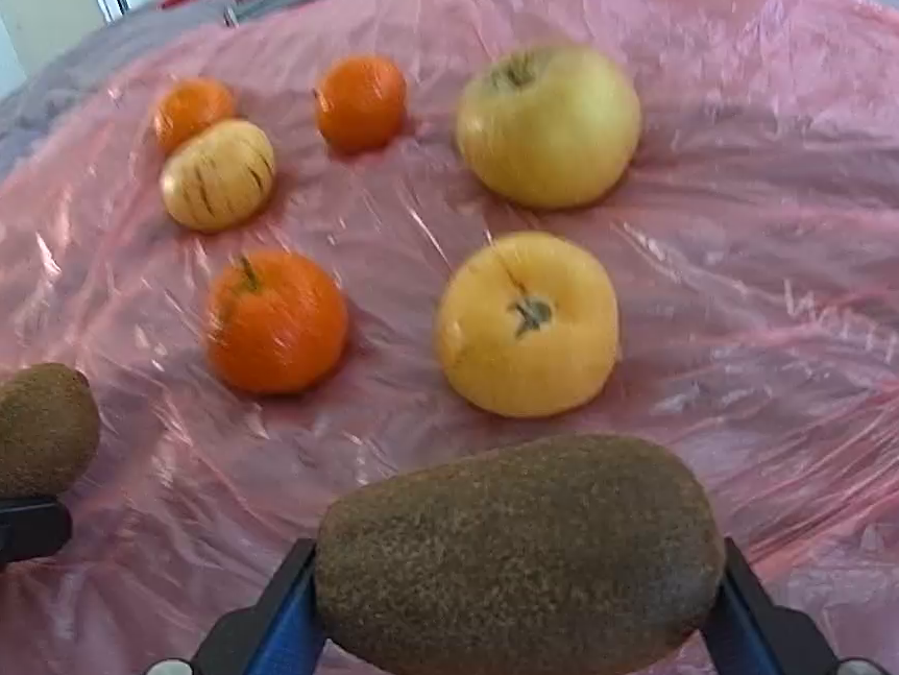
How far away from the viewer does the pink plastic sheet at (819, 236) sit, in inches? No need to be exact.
8 inches
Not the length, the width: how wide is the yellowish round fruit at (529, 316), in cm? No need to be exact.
5 centimetres
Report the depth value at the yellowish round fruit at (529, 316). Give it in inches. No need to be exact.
7 inches
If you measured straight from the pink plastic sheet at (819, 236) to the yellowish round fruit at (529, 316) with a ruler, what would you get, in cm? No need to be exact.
11 centimetres
